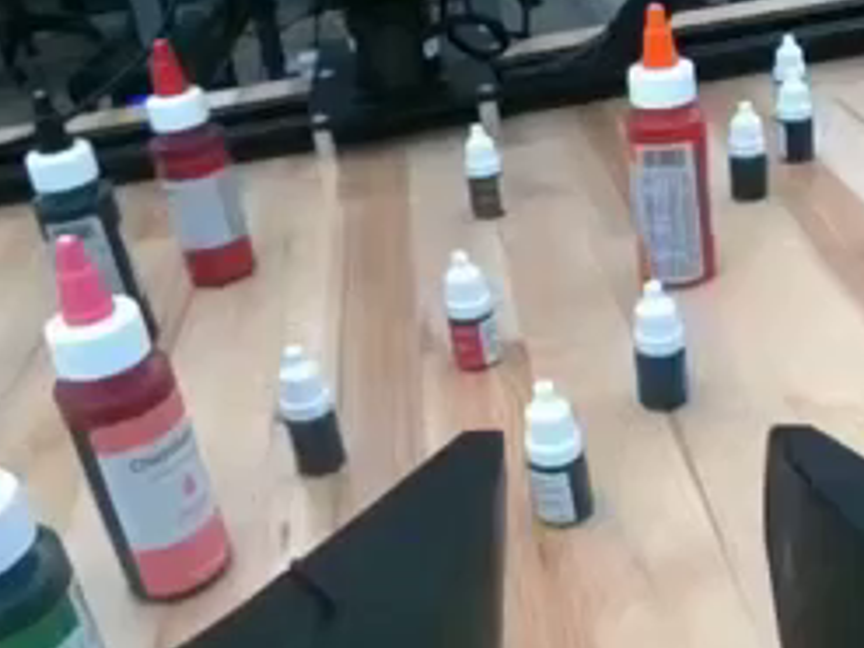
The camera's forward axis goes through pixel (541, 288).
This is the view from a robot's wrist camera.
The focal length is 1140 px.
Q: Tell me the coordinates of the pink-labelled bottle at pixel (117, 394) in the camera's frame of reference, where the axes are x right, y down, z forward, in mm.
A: (-122, 30, 325)
